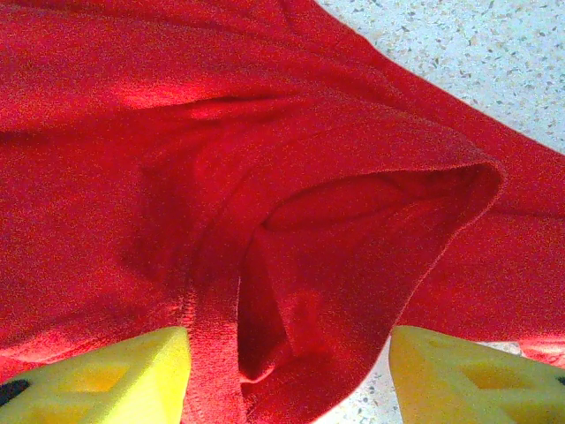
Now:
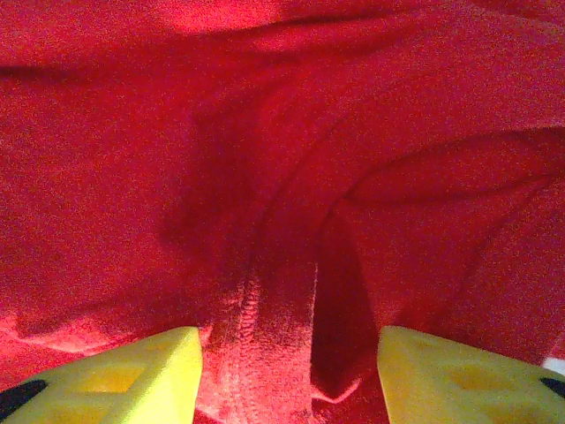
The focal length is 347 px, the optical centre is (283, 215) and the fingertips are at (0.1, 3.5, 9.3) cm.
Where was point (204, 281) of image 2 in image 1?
[152, 293]
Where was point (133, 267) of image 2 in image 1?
[95, 285]
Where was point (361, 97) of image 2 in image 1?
[267, 151]
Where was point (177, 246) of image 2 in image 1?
[131, 267]
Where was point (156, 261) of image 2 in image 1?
[114, 279]
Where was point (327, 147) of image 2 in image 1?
[246, 186]
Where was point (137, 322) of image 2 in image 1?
[94, 330]
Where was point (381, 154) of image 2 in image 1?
[287, 189]
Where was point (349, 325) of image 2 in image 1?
[260, 321]
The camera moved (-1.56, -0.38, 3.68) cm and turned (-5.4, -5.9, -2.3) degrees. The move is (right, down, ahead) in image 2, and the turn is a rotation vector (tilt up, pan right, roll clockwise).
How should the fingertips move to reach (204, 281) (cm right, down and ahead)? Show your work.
Same point in image 1: (152, 293)
Lens distortion: small
Corrected for the turn = (152, 293) rotated by (5.4, 5.9, 2.3) degrees = (191, 253)
Parallax in y = 253 - 281 = -28 px
Pixels from centre = 253 - 215 = 38 px
Depth = (focal length * move down - pixels from centre * move ahead) / parallax = (347 * (-0.38) - 38 * 3.68) / (-28) = (-131.86 - 139.84) / (-28) = -271.7 / (-28) = 9.7 cm
Right of the camera = (x - centre x) * depth / focal length = (204 - 283) * 9.7 / 347 = -2.2 cm
Down from the camera = (y - centre y) * depth / focal length = (281 - 215) * 9.7 / 347 = 1.8 cm
From the fingertips = (right, down, depth) - fingertips = (-2.2, 1.8, 9.7) - (0.1, 3.5, 9.3) = (-2.3, -1.7, 0.4) cm
Between the fingers? maybe
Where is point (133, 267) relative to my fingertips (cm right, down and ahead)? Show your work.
Same point in image 1: (95, 285)
Lens distortion: small
Corrected for the turn = (95, 285) rotated by (5.4, 5.9, 2.3) degrees = (139, 243)
Parallax in y = 243 - 267 = -24 px
Pixels from centre = 243 - 215 = 28 px
Depth = (focal length * move down - pixels from centre * move ahead) / parallax = (347 * (-0.38) - 28 * 3.68) / (-24) = (-131.86 - 103.04) / (-24) = -234.9 / (-24) = 9.8 cm
Right of the camera = (x - centre x) * depth / focal length = (133 - 283) * 9.8 / 347 = -4.2 cm
Down from the camera = (y - centre y) * depth / focal length = (267 - 215) * 9.8 / 347 = 1.5 cm
From the fingertips = (right, down, depth) - fingertips = (-4.2, 1.5, 9.8) - (0.1, 3.5, 9.3) = (-4.3, -2.0, 0.5) cm
Between the fingers? maybe
